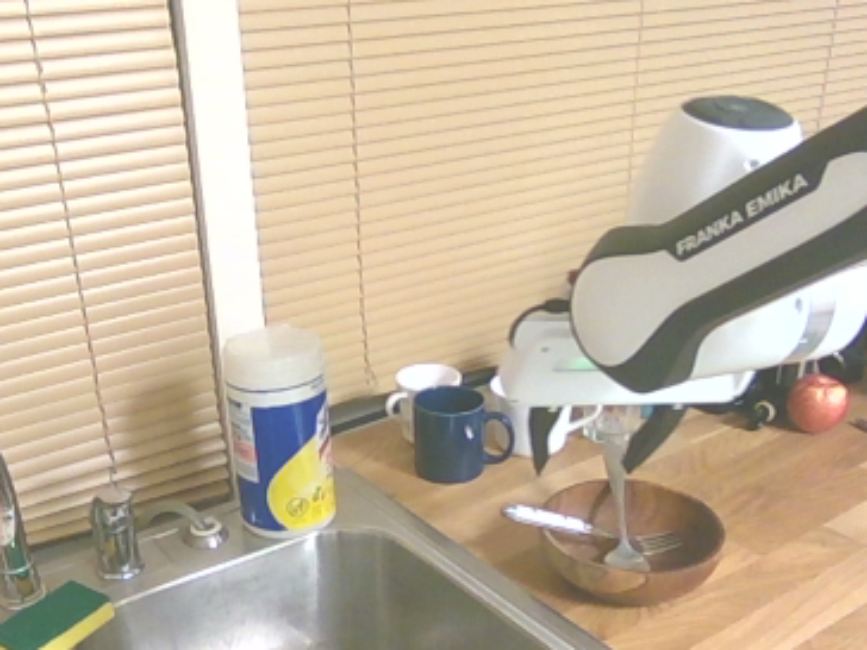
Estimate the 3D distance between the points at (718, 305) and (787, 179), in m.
0.07
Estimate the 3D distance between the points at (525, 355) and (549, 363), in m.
0.02
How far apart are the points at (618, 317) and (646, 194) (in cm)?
12.9
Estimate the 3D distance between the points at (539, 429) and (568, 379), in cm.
6.4
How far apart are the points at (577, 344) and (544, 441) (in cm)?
11.5
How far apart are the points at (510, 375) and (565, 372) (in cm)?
4.2
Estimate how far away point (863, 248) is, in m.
0.42
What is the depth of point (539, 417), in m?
0.77
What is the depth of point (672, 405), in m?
0.77
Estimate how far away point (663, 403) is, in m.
0.77
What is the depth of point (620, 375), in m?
0.56
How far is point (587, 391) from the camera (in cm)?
73.7
